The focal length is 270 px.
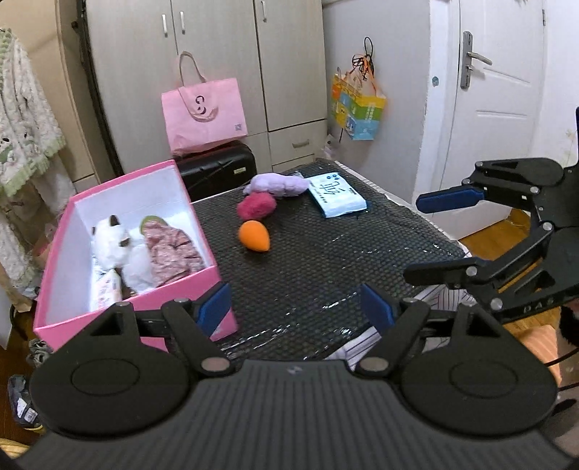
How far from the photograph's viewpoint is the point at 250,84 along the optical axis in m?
1.071

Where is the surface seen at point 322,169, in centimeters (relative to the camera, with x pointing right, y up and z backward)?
(6.4, 11.6, -56.6)

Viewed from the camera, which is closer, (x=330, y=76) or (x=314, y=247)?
(x=314, y=247)

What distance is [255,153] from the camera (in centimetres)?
127.4

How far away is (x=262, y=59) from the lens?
3.379 ft

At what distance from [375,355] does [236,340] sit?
247mm

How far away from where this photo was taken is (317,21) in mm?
1017

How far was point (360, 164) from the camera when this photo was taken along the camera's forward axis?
1236 millimetres

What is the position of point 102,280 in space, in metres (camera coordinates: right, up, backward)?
(-0.272, -0.081, -0.310)

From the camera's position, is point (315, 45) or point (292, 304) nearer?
point (292, 304)

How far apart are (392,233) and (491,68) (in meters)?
0.934

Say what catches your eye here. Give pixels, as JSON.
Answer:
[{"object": "black mesh table", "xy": [325, 260]}]

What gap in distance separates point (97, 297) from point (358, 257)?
370 mm

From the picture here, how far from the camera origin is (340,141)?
4.377 ft

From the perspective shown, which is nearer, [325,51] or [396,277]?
[396,277]

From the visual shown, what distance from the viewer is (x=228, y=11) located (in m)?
0.836

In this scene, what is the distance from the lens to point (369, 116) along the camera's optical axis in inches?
36.90

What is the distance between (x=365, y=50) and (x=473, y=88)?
0.455 metres
